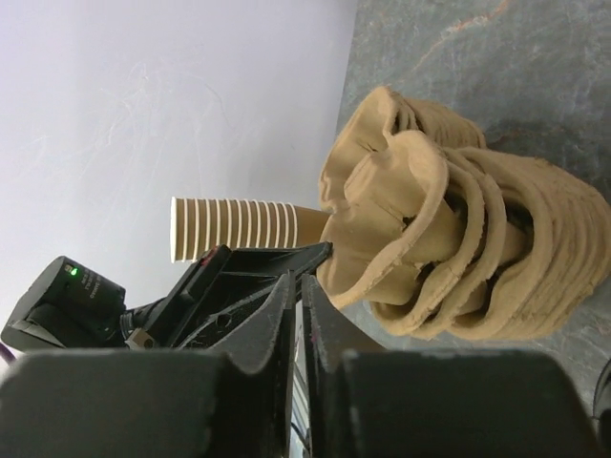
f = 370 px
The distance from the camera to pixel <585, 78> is 0.253m.
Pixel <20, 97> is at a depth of 0.541m.
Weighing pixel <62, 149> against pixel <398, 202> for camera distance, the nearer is pixel <398, 202>.
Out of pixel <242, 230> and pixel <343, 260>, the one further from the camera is pixel <242, 230>.
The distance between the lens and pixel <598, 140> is 0.243m.
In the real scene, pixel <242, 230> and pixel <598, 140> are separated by 0.377m, point to point.
